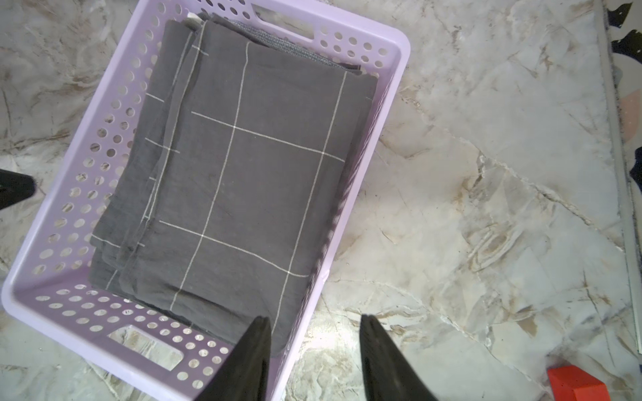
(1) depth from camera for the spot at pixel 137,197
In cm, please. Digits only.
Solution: 21.6
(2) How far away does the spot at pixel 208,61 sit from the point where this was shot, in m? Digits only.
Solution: 0.210
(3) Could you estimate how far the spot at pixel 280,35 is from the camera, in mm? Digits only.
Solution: 231
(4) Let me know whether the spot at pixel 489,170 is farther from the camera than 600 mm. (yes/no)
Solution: No.
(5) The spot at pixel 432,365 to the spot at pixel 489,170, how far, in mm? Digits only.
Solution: 212
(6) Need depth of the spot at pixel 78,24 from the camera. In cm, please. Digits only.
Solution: 30.9
